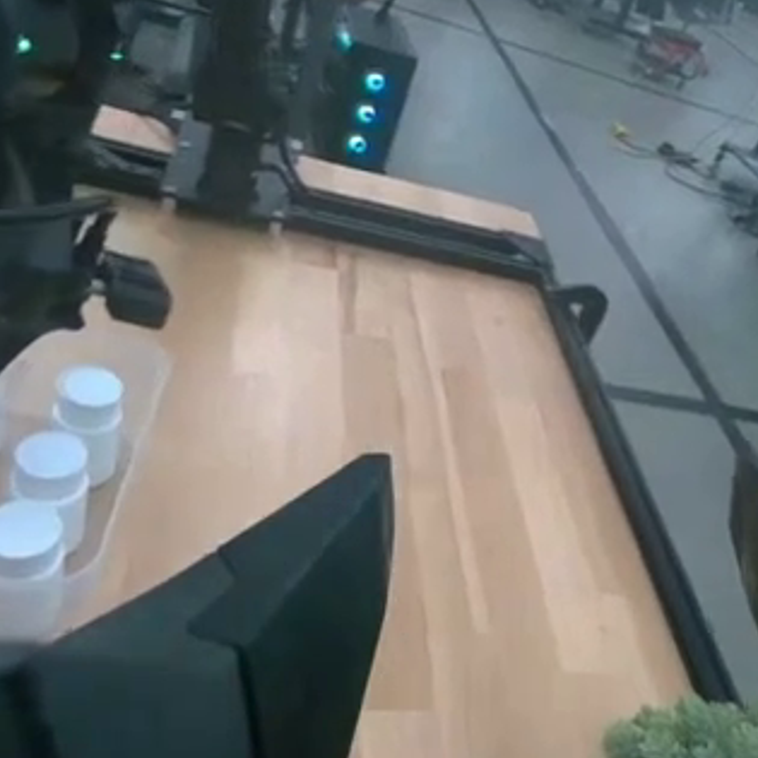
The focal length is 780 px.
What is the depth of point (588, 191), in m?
3.88
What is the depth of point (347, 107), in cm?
286.5
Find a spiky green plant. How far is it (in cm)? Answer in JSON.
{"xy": [699, 754], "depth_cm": 36.7}
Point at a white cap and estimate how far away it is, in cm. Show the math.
Position in the image: (25, 528)
Edge pixels: (22, 501), (22, 578)
Size in pixels = 578 − 501 = 77 px
Real size ≈ 3.8 cm
Distance from the camera = focal length × real size / size in pixels = 780 × 3.8 / 77 = 38.5 cm
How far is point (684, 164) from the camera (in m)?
4.73
